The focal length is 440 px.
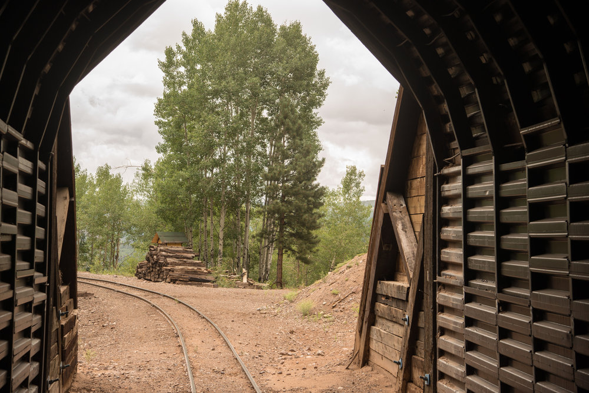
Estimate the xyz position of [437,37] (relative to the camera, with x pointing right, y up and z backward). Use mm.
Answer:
(1539, 1704, -4734)

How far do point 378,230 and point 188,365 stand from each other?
15.7ft

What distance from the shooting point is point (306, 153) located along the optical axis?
1276 inches

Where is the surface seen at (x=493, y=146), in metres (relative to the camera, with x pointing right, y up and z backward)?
(1.98, 0.50, -4.39)

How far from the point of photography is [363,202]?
5750cm

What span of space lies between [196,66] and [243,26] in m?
4.74

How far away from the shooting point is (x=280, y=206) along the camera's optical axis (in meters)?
31.2

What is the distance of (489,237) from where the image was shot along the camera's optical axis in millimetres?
4582

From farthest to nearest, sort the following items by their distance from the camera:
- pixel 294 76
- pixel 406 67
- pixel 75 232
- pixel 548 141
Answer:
pixel 294 76, pixel 75 232, pixel 406 67, pixel 548 141

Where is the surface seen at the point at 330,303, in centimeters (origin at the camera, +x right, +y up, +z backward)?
(114, -343, -1414)

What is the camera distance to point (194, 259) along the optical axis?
27.3 m

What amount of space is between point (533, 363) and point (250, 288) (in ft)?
75.8

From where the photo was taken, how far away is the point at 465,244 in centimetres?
496

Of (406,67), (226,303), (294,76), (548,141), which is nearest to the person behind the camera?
(548,141)

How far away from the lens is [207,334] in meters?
12.3

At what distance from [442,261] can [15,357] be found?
4809 millimetres

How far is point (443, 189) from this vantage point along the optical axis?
5.70m

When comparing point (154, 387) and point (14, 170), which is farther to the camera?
point (154, 387)

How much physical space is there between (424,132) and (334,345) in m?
6.11

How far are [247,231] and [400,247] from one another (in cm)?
2525

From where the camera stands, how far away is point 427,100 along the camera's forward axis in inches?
220

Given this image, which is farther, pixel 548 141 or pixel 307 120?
pixel 307 120

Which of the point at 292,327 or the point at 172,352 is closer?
the point at 172,352
